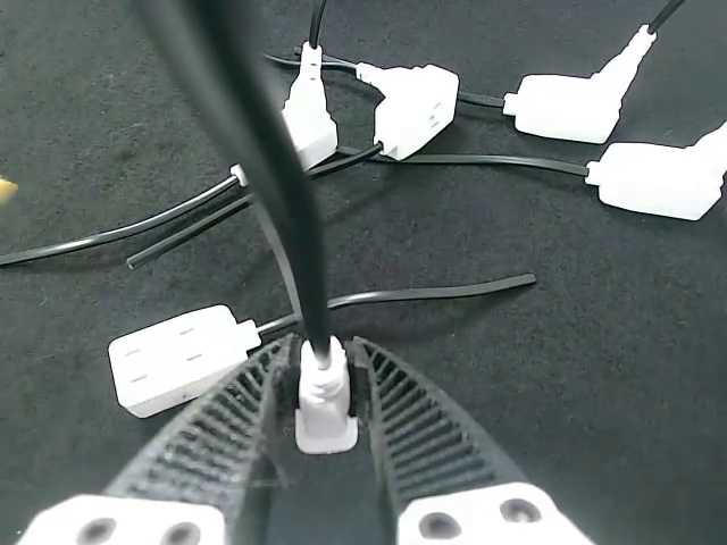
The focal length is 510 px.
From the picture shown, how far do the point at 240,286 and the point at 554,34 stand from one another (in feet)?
0.781

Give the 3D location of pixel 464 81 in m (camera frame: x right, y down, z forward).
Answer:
(0.061, -0.105, 0.295)

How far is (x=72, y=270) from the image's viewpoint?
24.6 cm

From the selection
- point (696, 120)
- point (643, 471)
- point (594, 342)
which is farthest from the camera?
point (696, 120)

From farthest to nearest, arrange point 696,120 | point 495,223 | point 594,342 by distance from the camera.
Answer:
point 696,120, point 495,223, point 594,342

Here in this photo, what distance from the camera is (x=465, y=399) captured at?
210 mm

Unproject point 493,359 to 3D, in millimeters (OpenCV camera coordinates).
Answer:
(58, 40, 218)

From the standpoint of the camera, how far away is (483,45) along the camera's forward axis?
308 mm

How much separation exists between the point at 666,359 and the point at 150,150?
0.879 feet

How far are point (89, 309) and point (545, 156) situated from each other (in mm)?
235

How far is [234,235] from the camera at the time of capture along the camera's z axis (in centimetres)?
25.2

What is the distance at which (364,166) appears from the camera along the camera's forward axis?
26.9 cm

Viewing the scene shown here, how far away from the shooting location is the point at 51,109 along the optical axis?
297mm

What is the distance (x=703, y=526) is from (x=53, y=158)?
0.340 metres

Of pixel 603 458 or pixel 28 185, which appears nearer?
pixel 603 458

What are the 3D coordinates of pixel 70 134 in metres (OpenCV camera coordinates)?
(-0.158, -0.072, 0.287)

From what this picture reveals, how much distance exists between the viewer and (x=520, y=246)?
0.797ft

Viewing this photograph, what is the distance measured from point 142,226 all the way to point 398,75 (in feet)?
0.491

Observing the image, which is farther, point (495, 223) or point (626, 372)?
point (495, 223)

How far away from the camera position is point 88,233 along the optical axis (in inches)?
10.05

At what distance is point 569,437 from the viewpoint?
0.202 m

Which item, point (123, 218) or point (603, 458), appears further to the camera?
point (123, 218)

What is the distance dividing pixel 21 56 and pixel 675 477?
0.409 meters
